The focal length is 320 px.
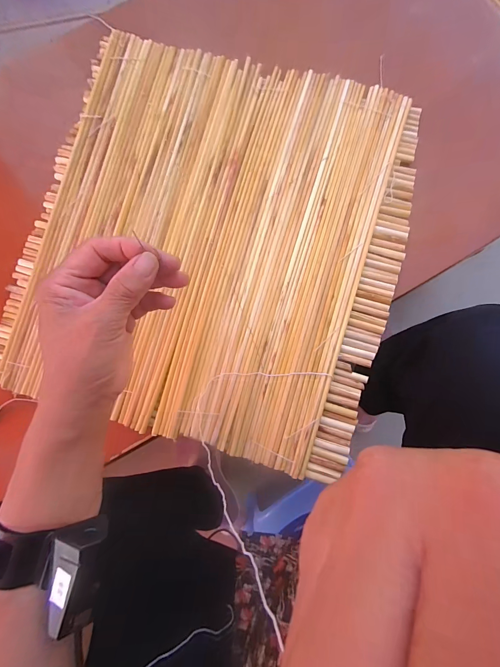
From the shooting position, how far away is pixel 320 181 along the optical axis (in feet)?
1.387

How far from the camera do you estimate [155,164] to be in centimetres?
45.3

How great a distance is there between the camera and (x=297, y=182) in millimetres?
424

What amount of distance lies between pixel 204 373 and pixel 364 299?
217 mm

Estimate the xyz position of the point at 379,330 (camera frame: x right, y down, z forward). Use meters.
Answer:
(0.159, -0.001, 0.381)

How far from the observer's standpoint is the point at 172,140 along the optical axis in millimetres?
456

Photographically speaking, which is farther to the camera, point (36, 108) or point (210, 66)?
point (36, 108)

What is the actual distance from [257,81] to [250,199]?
0.552ft

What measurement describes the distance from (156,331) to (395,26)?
0.550 meters

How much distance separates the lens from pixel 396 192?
41.1 centimetres

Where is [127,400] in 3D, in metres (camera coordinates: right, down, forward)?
(-0.149, 0.084, 0.393)

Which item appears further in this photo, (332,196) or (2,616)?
(332,196)

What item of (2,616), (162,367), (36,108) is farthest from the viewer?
(36,108)

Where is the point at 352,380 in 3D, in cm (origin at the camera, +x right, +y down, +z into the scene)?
(12.6, 5.9, 37.7)

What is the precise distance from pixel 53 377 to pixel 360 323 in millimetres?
319

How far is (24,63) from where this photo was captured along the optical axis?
514mm

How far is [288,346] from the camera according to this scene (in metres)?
0.385

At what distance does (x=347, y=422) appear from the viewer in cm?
36.5

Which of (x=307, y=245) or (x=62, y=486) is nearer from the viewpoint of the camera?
(x=62, y=486)

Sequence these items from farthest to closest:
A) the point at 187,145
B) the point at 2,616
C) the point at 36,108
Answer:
1. the point at 36,108
2. the point at 187,145
3. the point at 2,616

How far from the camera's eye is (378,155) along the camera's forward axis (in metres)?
0.422

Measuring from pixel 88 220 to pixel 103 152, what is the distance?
98 mm

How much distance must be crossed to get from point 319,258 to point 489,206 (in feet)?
0.825
